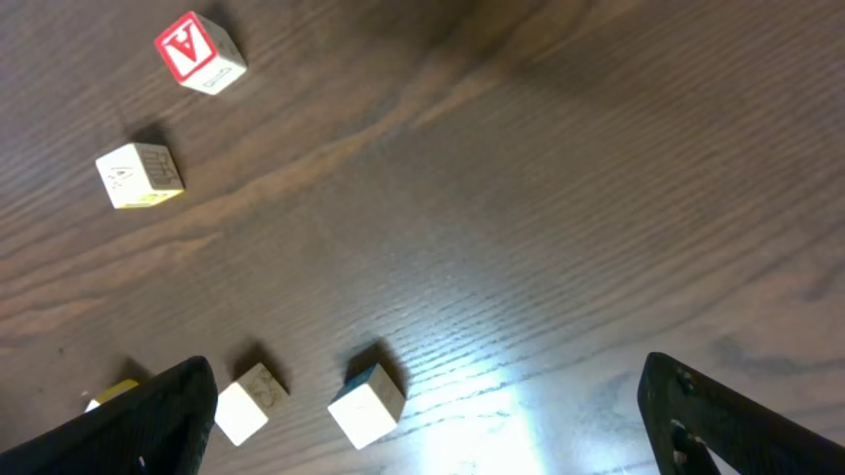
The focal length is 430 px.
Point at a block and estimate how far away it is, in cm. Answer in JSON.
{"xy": [365, 408], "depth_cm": 24.0}
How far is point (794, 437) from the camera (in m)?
0.060
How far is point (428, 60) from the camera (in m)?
0.243
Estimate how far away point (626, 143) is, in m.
0.230
